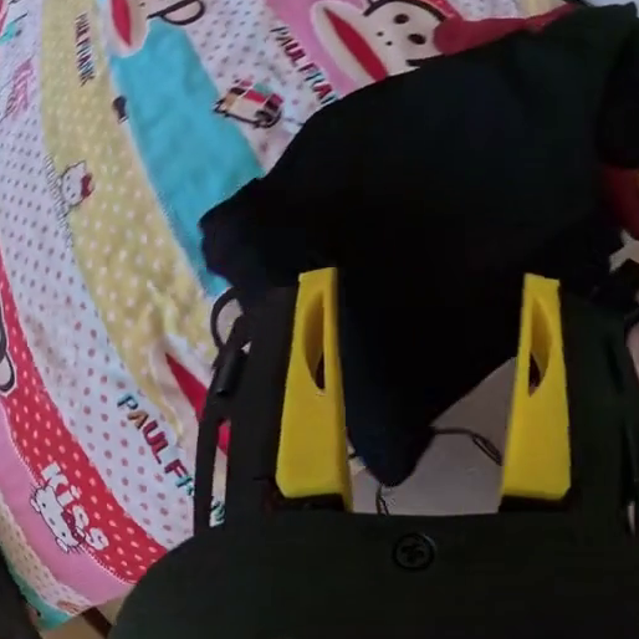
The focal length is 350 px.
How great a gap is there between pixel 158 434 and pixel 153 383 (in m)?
0.05

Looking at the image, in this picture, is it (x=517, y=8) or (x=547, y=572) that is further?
(x=517, y=8)

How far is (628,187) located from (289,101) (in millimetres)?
401

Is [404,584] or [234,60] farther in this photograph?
[234,60]

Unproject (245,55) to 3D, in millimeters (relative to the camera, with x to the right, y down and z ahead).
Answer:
(-113, -309, 356)

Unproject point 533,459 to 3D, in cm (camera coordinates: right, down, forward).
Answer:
(4.1, 3.0, 5.9)

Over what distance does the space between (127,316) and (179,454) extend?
0.469ft

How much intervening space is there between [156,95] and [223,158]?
142 mm

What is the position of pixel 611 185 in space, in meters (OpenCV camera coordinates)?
(0.314, -0.146, 0.273)

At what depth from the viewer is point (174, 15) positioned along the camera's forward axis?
35.9cm

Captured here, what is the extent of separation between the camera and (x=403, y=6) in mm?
337

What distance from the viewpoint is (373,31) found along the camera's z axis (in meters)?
0.34

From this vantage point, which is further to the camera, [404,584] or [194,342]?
[194,342]

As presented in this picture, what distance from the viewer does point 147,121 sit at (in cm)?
35.7

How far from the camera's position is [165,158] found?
35.1 cm

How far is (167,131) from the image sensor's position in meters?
0.35

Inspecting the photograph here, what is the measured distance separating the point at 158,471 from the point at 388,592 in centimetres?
36.9

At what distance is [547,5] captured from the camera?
12.63 inches

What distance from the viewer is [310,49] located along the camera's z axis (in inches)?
13.80

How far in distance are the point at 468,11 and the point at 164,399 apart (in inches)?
23.72

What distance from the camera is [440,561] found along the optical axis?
0.05 meters
